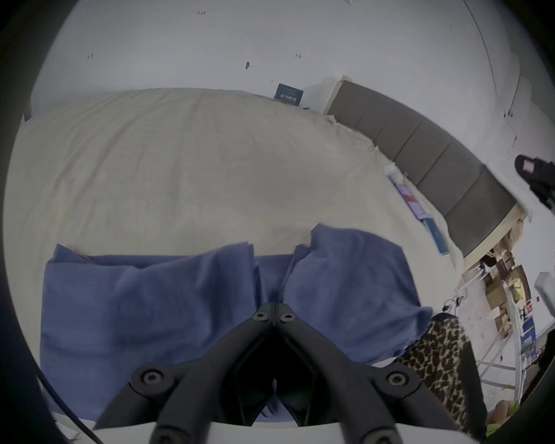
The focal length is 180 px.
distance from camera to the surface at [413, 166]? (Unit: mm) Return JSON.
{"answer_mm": 548}
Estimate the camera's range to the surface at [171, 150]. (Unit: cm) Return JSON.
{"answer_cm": 25}
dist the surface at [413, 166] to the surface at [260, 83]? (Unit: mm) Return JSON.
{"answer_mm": 920}
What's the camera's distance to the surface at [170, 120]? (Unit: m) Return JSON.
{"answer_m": 0.32}
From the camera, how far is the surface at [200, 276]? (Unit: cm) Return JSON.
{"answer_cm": 14}
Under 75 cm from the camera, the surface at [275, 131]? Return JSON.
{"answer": true}
